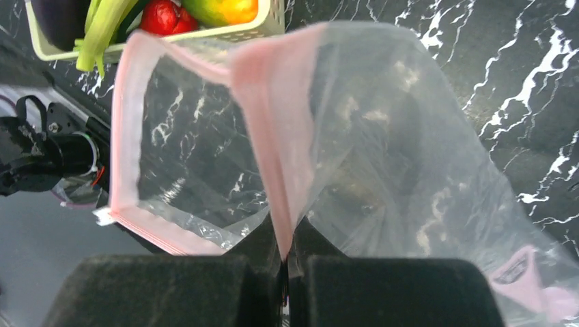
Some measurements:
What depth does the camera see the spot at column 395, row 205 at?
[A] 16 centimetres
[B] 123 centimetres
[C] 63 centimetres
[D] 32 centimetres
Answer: D
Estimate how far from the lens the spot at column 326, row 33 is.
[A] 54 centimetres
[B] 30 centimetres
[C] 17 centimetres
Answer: B
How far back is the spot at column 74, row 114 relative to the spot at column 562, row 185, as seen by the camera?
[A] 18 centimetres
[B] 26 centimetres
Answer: A
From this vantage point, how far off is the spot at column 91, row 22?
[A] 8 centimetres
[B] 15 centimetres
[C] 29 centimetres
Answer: C
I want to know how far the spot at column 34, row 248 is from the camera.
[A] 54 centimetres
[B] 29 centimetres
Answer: A
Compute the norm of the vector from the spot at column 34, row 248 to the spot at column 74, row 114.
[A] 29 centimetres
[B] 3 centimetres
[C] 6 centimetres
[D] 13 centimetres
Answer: A
